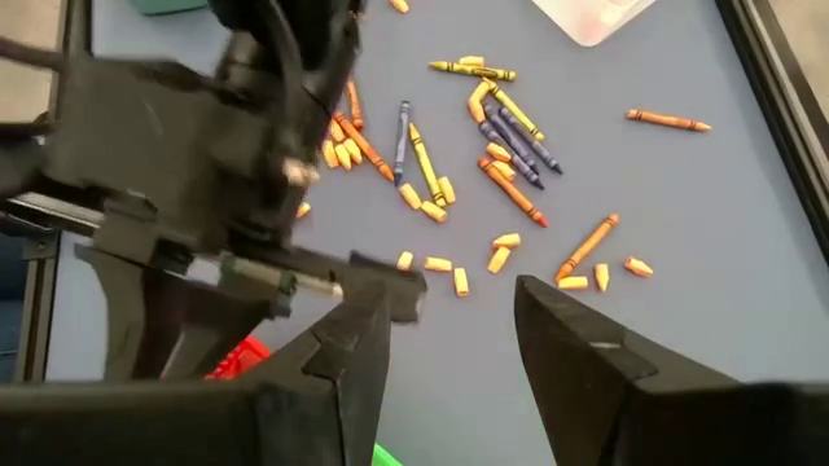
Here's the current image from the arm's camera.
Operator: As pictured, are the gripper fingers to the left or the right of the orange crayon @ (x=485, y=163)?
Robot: Left.
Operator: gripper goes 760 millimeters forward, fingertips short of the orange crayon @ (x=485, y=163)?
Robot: No.
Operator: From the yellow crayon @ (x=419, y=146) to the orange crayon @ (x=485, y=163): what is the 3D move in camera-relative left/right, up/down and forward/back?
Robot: Right: 65 millimeters; down: 16 millimeters; forward: 1 millimeter.
